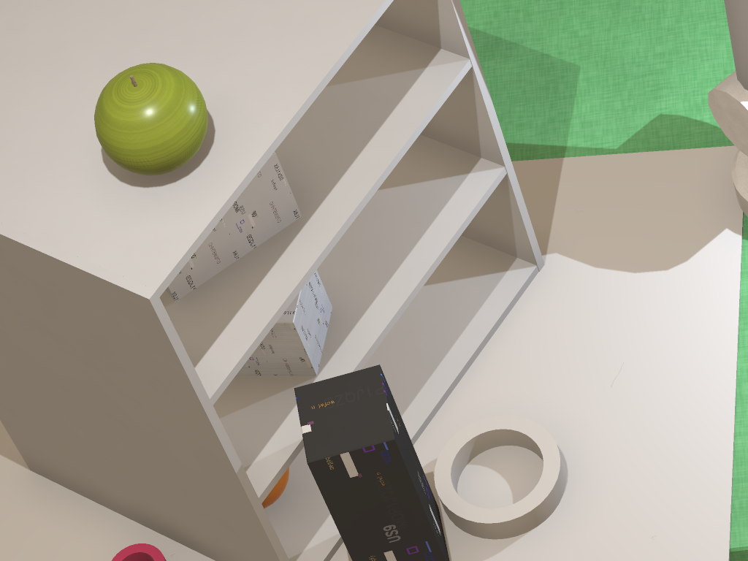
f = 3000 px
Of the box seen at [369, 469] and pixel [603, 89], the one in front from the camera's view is the box seen at [369, 469].
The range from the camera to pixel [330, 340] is 2.4 m.
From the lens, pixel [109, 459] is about 2.4 m away.
